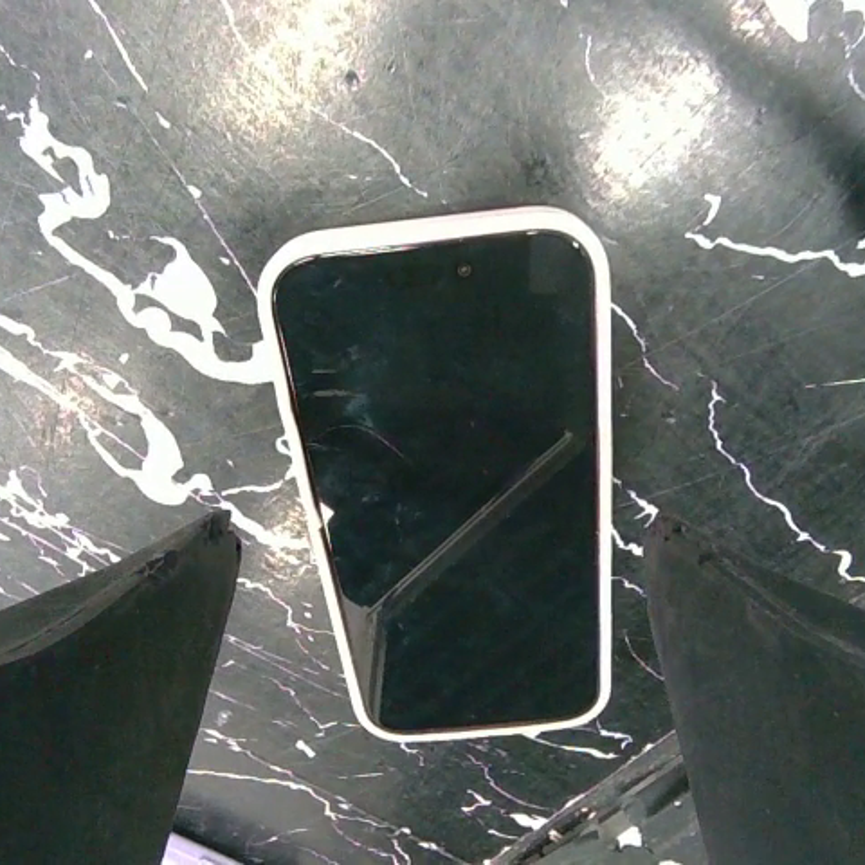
How far in front of the tool tip does the phone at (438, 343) sit along the gripper's pointing direction, ignoring sideways offset? (in mm) Answer in JSON.
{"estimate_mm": 35}
